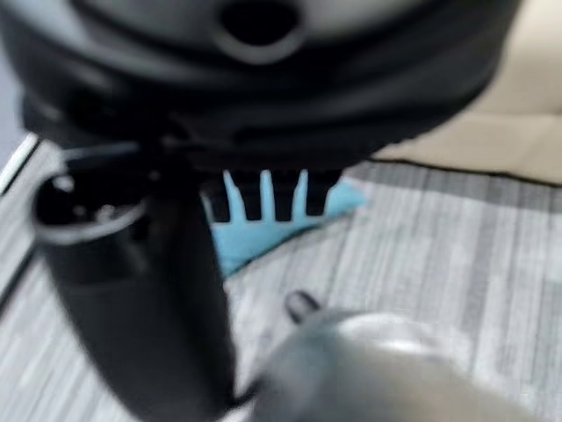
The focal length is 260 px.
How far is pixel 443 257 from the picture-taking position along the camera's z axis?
0.536 meters

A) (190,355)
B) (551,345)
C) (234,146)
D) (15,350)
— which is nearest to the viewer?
(234,146)

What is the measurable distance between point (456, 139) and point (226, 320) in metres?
0.521

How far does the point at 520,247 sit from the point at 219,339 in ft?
2.101

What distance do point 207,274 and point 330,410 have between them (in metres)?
0.110

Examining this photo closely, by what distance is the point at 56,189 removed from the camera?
0.067m

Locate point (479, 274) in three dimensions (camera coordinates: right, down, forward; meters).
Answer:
(0.383, 0.105, 0.511)

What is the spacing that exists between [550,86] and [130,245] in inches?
18.81

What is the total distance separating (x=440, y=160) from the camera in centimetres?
53.5

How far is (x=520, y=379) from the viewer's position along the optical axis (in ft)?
1.438

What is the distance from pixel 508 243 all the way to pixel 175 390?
0.643 metres

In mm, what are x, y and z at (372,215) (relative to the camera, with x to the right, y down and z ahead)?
(210, -10, 603)

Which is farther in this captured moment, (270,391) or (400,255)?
(400,255)

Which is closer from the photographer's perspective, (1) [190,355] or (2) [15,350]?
(1) [190,355]

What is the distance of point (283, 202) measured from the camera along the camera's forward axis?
0.434ft

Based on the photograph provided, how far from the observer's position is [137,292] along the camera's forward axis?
6.8 cm

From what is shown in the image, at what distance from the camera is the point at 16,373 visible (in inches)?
29.78

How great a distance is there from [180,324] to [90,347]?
0.027 meters

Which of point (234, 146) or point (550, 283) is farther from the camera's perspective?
point (550, 283)

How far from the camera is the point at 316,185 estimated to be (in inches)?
4.68

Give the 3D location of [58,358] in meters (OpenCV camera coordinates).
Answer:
(-0.615, 0.382, 0.728)

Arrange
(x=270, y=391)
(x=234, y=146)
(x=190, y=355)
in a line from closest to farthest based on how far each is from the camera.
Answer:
(x=234, y=146)
(x=190, y=355)
(x=270, y=391)

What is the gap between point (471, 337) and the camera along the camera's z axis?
18.83 inches
